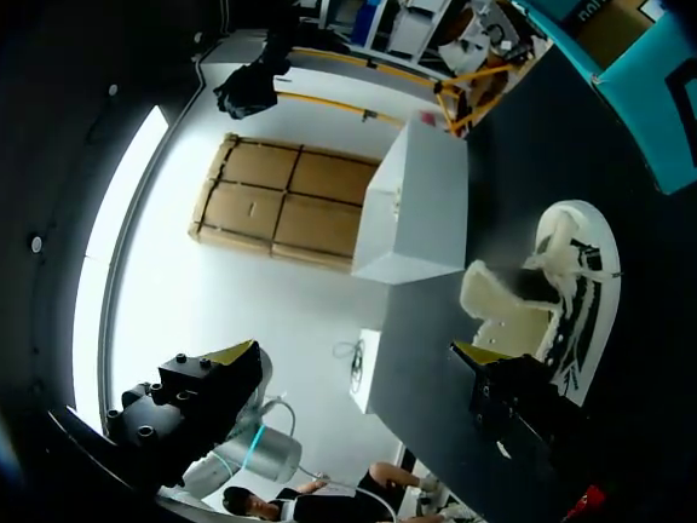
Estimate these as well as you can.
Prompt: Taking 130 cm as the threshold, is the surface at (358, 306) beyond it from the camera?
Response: Yes

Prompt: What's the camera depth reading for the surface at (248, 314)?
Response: ~151 cm

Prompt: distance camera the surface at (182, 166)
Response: ~162 cm

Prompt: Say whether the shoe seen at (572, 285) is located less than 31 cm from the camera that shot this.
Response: Yes

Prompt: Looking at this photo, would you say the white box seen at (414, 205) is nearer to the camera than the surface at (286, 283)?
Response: Yes

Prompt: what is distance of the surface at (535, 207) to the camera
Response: ~27 cm

